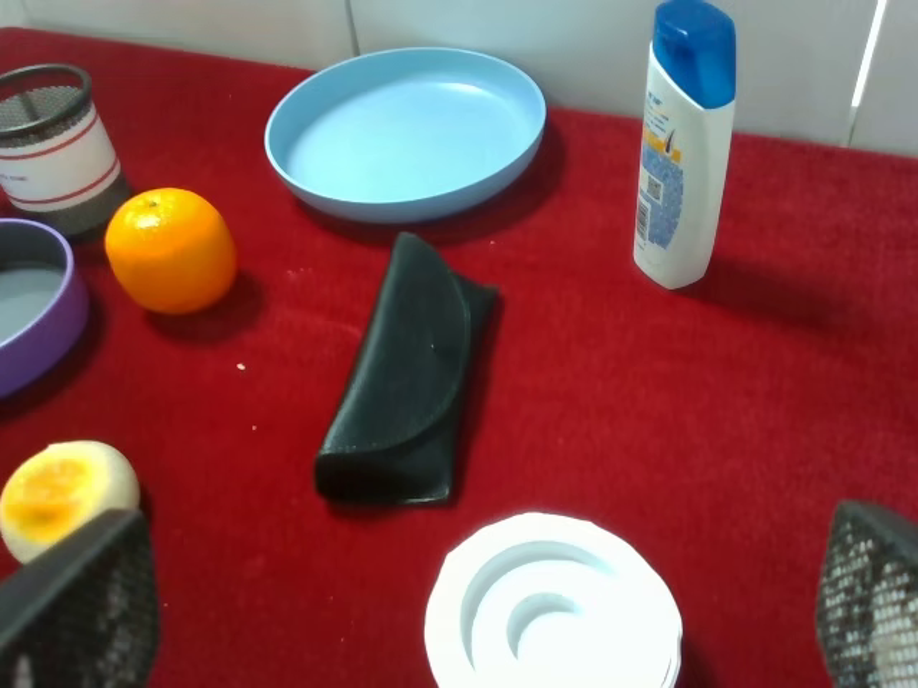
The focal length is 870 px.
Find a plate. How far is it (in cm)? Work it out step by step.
Location: (409, 135)
Edge pixels: (265, 143), (543, 128)
Apparent size = √((543 − 265)² + (143 − 128)²) = 278 px
True size ≈ 20.3 cm
Depth = focal length × true size / apparent size = 870 × 20.3 / 278 = 63.5 cm
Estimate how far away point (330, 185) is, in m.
0.644
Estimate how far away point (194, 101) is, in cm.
75.0
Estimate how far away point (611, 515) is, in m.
0.438
